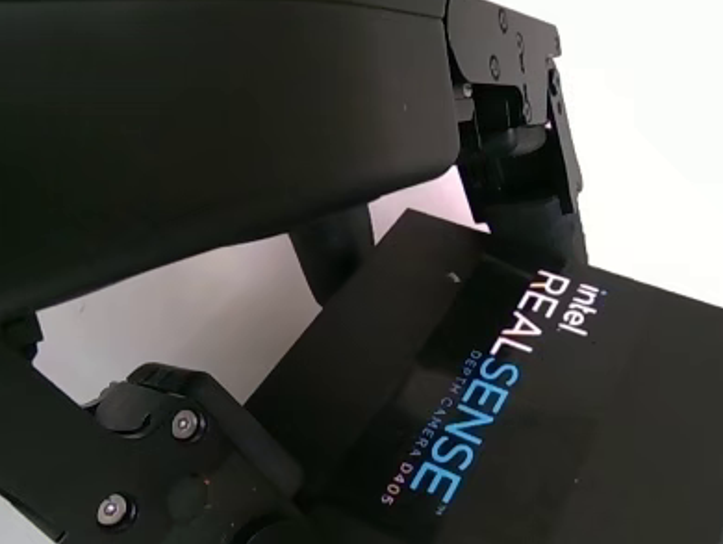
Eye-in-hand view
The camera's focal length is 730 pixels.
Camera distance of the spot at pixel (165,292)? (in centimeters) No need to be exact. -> 25
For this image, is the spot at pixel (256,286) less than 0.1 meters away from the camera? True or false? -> false
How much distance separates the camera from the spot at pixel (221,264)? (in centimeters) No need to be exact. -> 25
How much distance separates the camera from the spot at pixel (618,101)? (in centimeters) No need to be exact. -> 34
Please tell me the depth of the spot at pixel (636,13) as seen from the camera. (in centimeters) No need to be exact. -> 38
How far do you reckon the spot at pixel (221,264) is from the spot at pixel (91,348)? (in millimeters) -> 51
